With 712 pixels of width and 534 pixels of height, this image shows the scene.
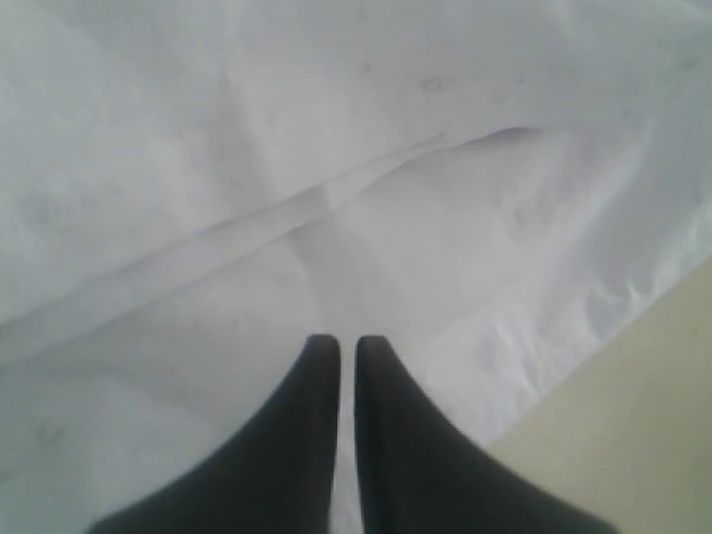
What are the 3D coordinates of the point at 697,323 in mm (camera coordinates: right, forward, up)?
(180, 326, -29)

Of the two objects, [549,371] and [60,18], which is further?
[549,371]

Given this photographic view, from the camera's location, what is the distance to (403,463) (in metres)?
0.077

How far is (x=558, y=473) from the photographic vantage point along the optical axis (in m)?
0.272

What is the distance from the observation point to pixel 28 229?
137mm

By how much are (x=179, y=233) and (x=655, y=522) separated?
0.309 metres

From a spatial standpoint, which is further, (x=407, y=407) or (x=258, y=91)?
(x=258, y=91)

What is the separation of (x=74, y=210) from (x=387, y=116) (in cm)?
9.3

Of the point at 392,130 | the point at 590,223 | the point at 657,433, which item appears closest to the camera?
the point at 392,130

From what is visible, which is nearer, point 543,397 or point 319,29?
point 319,29

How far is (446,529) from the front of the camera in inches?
2.46

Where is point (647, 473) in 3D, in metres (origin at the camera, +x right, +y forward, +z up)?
(0.151, 0.321, -0.106)

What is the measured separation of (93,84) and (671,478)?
0.342m

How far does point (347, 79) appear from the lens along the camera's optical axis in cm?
17.6

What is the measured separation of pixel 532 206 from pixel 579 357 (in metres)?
0.077

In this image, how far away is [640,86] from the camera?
0.851 ft

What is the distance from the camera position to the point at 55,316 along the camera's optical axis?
14.3 centimetres

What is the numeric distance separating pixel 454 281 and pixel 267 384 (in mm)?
76

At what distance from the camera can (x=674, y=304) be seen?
308 millimetres

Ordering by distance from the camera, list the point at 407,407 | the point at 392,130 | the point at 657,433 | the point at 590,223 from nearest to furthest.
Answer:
1. the point at 407,407
2. the point at 392,130
3. the point at 590,223
4. the point at 657,433

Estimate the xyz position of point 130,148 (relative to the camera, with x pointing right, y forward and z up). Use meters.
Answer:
(-0.054, 0.146, 0.028)

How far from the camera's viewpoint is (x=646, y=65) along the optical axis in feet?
0.850

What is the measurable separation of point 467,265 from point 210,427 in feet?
0.333
